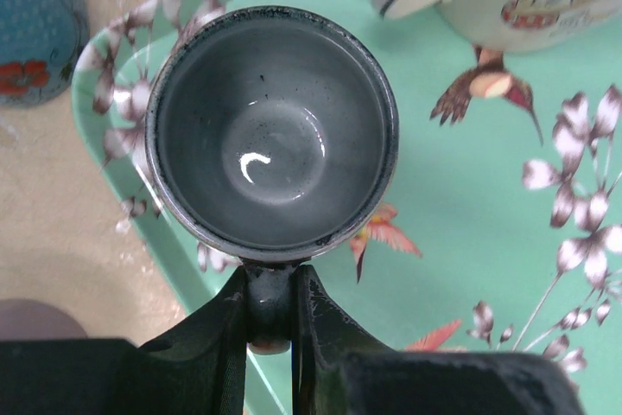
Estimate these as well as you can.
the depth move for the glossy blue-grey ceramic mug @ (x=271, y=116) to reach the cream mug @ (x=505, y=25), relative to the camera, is farther
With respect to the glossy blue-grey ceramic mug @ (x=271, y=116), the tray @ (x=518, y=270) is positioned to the right in the frame.
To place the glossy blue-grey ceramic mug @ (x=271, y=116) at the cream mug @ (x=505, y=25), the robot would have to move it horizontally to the right in the image.
